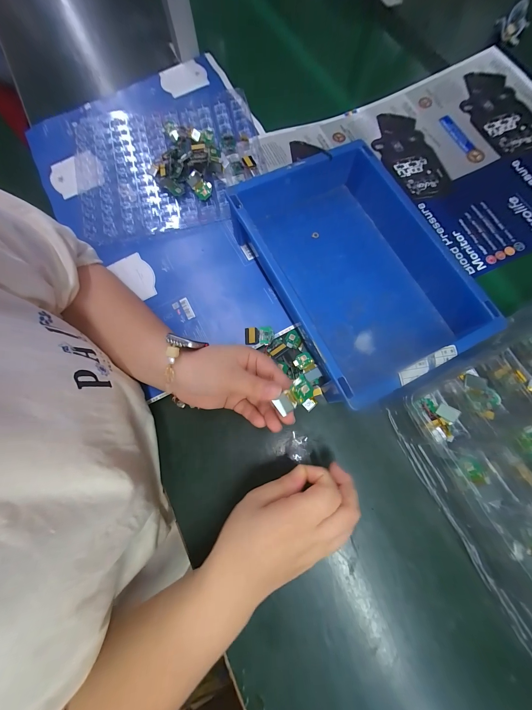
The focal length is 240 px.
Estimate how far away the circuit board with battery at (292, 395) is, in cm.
22.9
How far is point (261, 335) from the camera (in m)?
0.31
